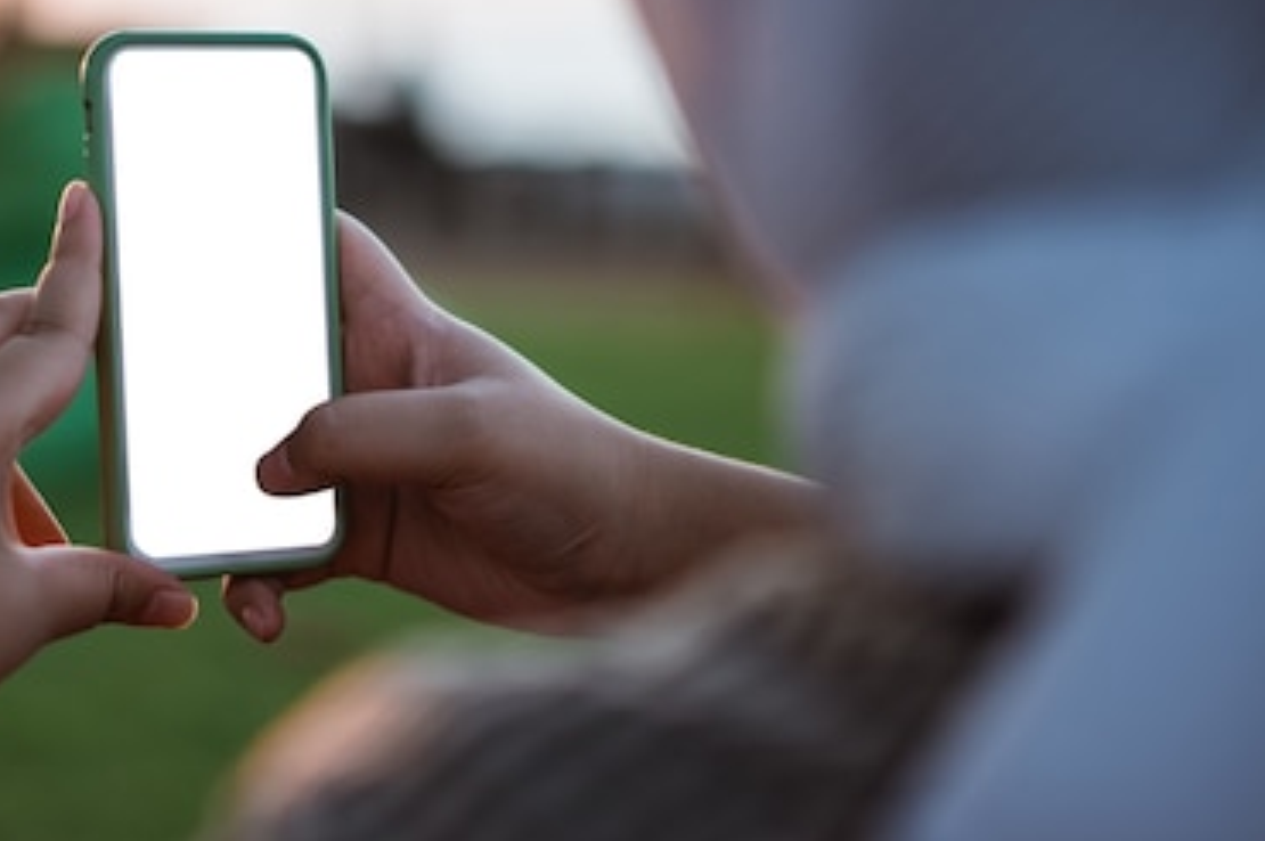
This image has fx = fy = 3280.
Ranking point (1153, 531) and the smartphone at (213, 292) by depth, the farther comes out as the smartphone at (213, 292).
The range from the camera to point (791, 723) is 53.5 cm.
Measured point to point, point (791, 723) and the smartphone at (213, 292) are 38.4 cm apart.
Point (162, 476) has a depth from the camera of 90.0 cm.
